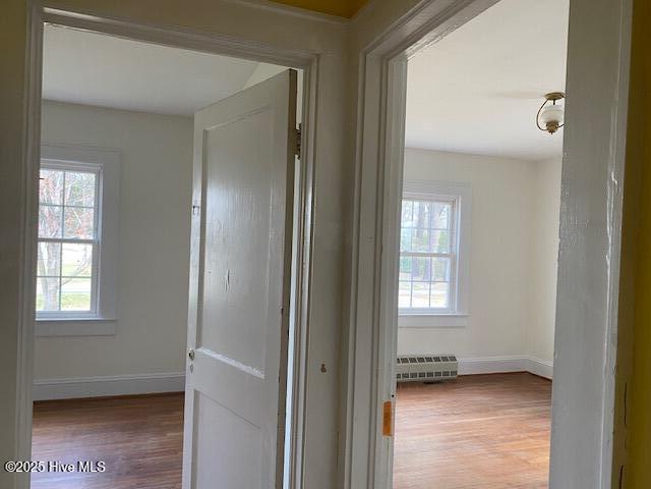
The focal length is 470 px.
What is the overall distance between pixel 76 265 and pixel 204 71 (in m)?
2.12

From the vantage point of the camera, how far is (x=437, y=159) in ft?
16.7

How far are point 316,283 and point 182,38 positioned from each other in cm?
83

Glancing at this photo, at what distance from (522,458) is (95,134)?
4.16 meters

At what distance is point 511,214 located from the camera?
17.5 ft

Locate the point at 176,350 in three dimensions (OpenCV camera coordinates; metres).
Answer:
(-1.37, 0.98, 4.31)

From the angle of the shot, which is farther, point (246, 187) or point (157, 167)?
point (157, 167)

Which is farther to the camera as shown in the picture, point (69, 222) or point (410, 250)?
point (410, 250)

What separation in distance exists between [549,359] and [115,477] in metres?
4.36

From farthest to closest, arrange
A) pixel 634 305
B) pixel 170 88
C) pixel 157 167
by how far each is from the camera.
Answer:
pixel 157 167 → pixel 170 88 → pixel 634 305

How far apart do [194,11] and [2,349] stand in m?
1.04

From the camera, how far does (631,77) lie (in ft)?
2.11

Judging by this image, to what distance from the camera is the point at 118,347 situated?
13.6ft

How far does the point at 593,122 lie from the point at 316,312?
97 centimetres

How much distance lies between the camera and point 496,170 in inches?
208

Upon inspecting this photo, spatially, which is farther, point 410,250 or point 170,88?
point 410,250

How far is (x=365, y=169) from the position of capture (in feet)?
4.65

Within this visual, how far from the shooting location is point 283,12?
142cm

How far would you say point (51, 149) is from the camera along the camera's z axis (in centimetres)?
387

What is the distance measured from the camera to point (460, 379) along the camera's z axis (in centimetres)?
509

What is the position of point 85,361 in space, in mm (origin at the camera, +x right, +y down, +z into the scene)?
(-2065, 1004, 4043)

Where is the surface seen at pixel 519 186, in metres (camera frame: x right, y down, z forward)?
(2.21, -0.66, 5.35)

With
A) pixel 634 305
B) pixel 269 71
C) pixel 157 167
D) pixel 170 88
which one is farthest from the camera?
pixel 157 167
